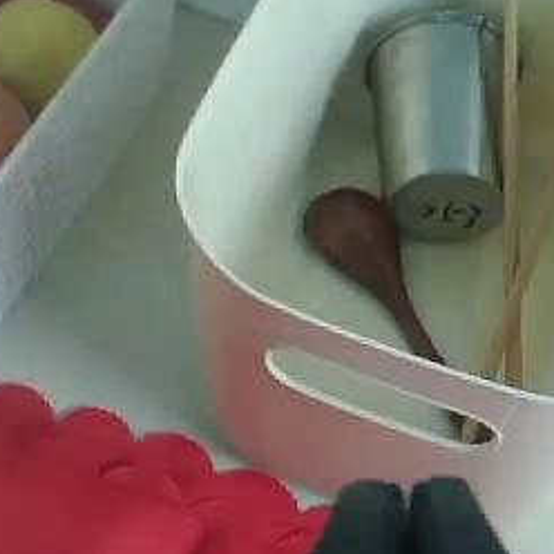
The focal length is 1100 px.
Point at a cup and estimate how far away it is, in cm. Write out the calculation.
Position in the image: (434, 123)
Endpoints: (429, 12), (439, 242)
Size in pixels = √((439 − 429)² + (242 − 12)²) = 230 px
Physical size ≈ 10.5 cm
Depth = focal length × physical size ÷ size in pixels = 1100 × 10.5 ÷ 230 = 50.2 cm
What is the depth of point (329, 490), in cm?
43.9
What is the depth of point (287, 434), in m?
0.404
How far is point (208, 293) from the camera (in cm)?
34.9
